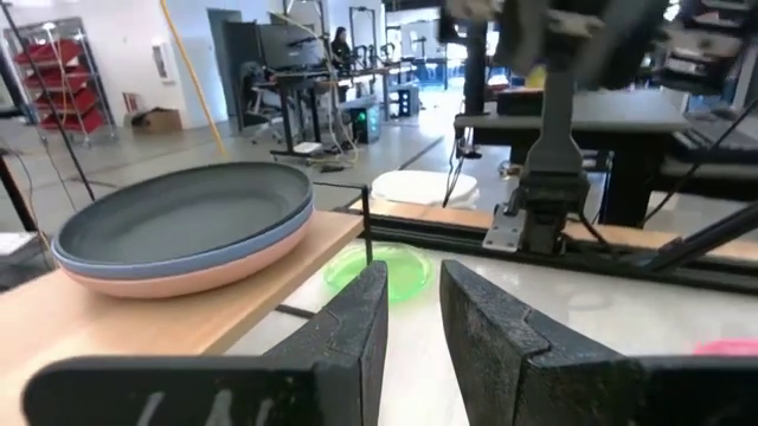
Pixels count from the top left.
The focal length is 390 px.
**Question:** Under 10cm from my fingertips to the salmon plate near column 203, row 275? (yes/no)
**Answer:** No

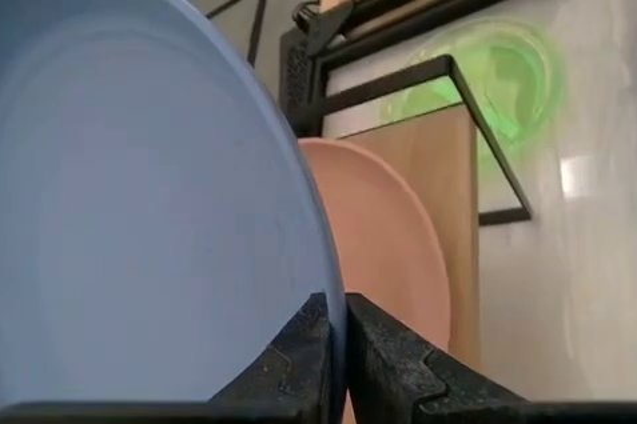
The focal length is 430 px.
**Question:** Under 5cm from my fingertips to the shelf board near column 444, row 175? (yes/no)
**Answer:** No

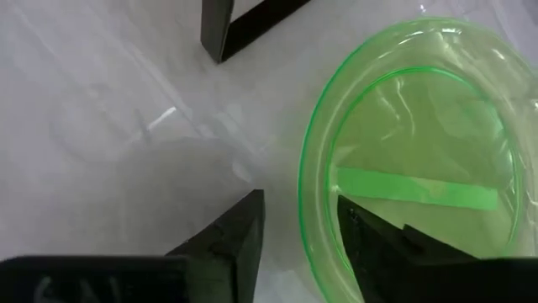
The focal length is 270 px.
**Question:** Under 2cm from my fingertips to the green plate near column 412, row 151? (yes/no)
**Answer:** No

